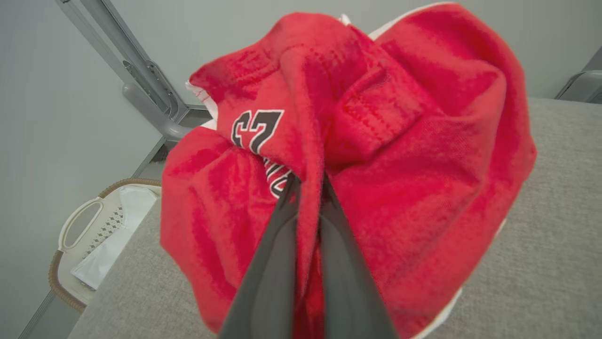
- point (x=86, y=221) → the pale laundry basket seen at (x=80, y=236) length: 3.0 cm.
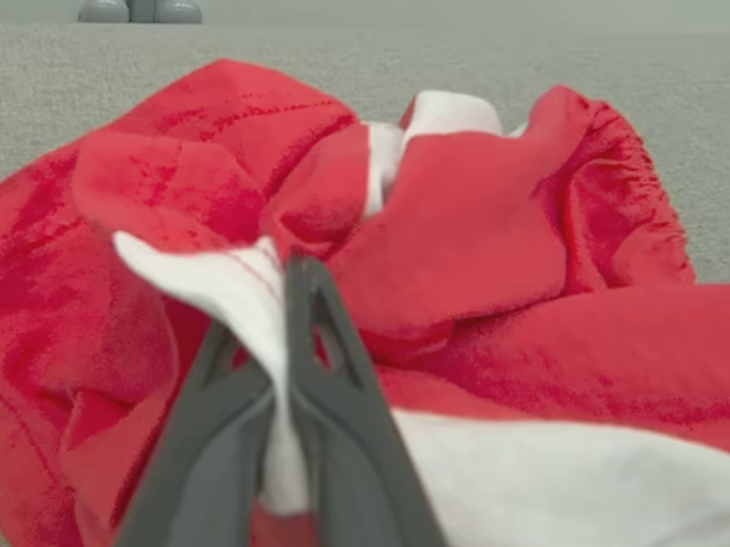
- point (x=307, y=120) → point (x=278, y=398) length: 8.6 cm.
